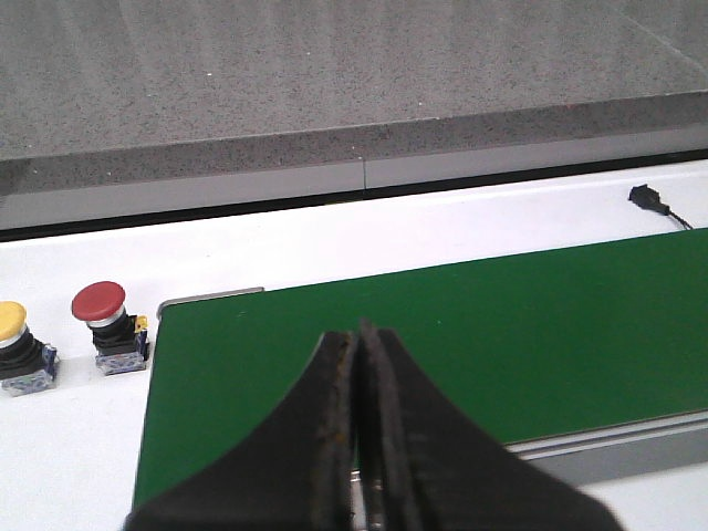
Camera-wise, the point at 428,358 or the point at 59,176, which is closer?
It's the point at 428,358.
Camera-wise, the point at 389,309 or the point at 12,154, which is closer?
It's the point at 389,309.
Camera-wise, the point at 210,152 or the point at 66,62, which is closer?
It's the point at 210,152.
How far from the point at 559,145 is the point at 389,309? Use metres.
I'd say 0.32 m.
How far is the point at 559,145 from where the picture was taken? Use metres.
Approximately 0.60 m.
